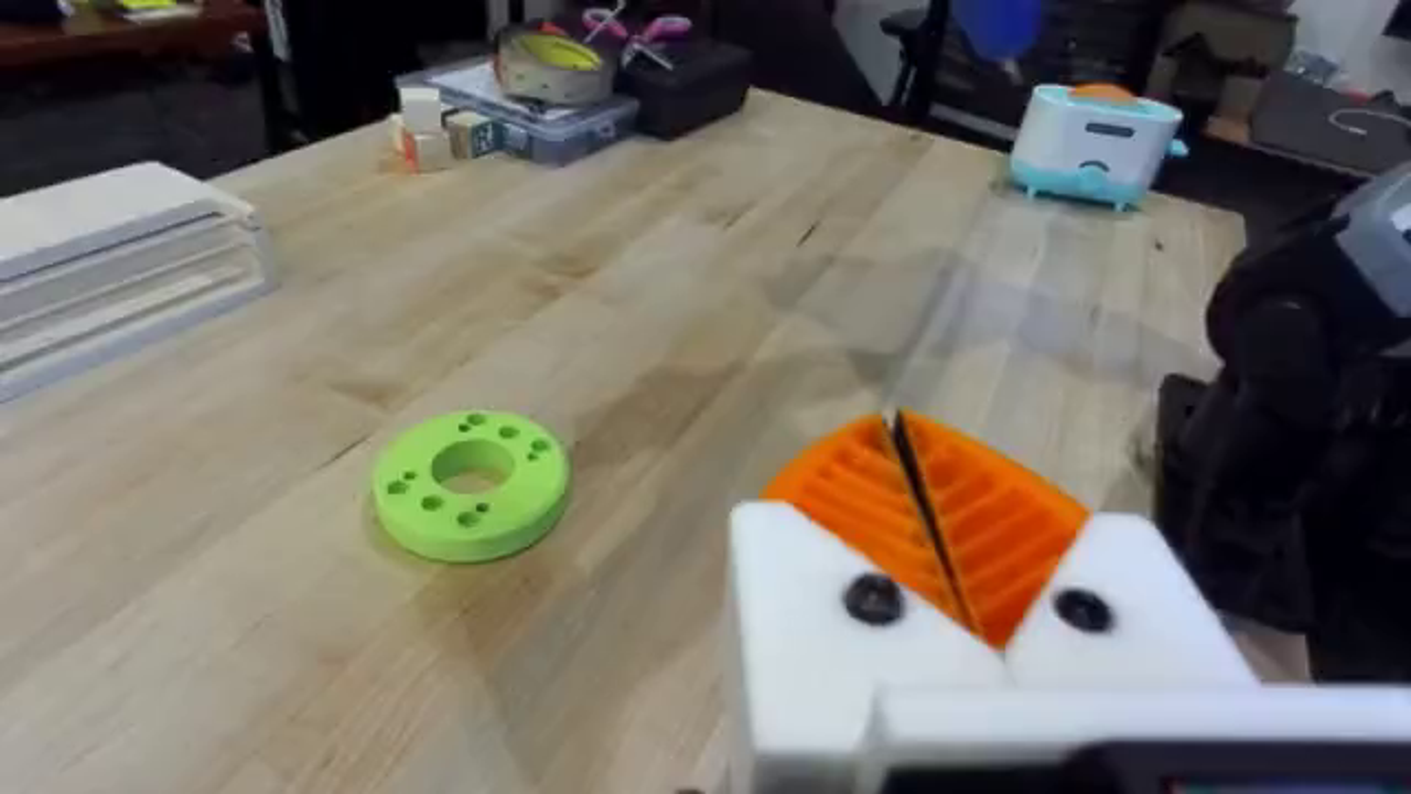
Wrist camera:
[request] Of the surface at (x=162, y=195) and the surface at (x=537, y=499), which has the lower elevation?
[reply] The surface at (x=537, y=499)
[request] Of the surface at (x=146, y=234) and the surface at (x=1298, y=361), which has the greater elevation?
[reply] The surface at (x=1298, y=361)
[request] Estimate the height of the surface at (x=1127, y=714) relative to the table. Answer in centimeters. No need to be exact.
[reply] 22 centimetres
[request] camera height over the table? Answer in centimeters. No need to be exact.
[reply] 28 centimetres
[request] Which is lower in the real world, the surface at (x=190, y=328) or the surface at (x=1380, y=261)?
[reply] The surface at (x=190, y=328)
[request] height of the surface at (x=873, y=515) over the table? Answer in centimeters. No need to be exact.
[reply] 20 centimetres
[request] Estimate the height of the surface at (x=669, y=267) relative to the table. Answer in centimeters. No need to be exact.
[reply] 0 centimetres
